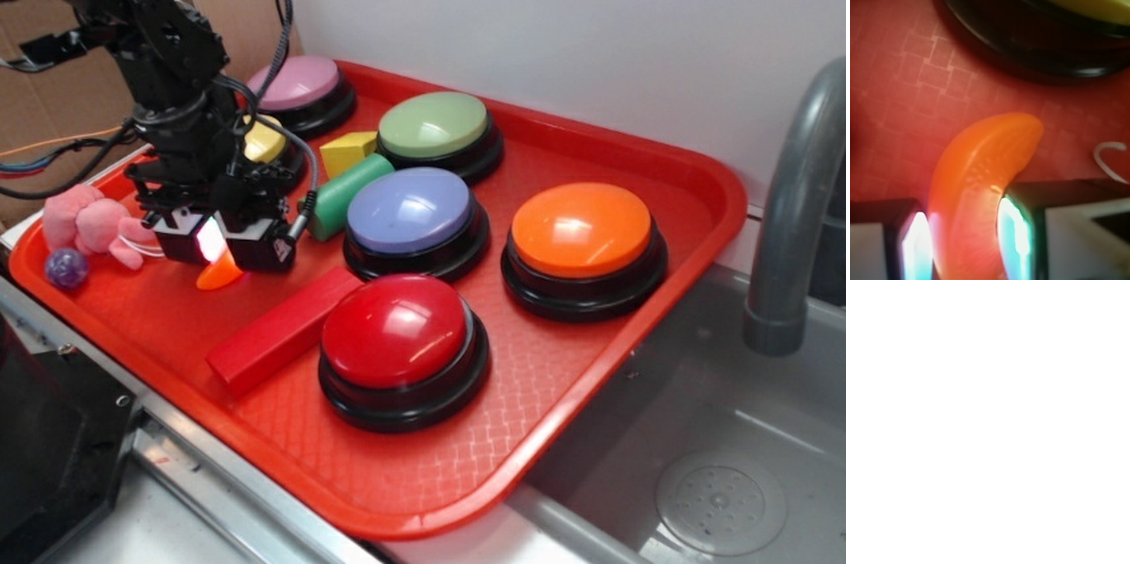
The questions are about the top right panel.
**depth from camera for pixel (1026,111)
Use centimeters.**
Close to 6.7 cm.

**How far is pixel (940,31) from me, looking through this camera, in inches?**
Looks like 2.5 in.

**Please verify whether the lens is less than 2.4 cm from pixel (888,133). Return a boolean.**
False

